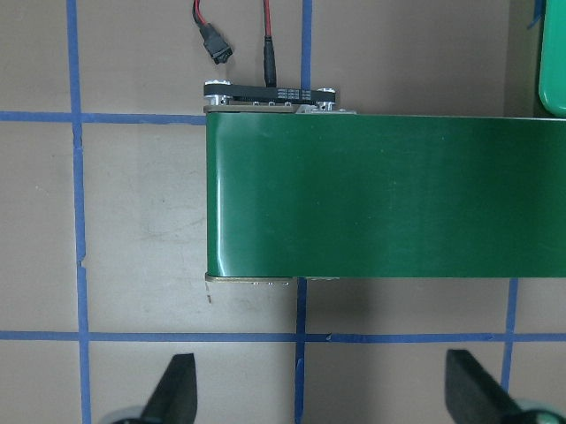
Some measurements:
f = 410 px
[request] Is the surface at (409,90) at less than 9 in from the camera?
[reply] No
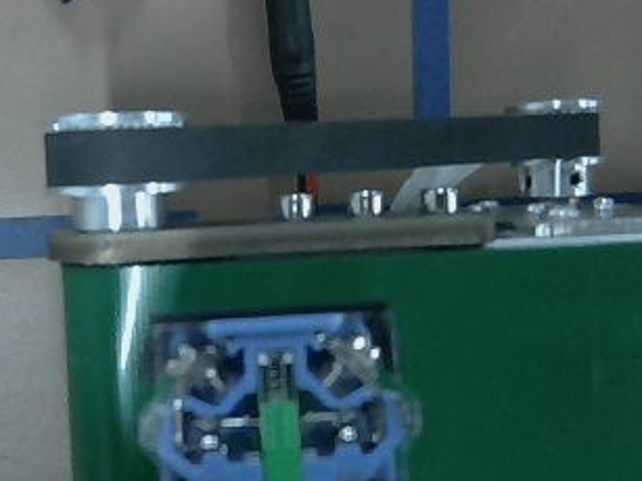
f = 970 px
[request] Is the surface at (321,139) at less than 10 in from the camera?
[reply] Yes
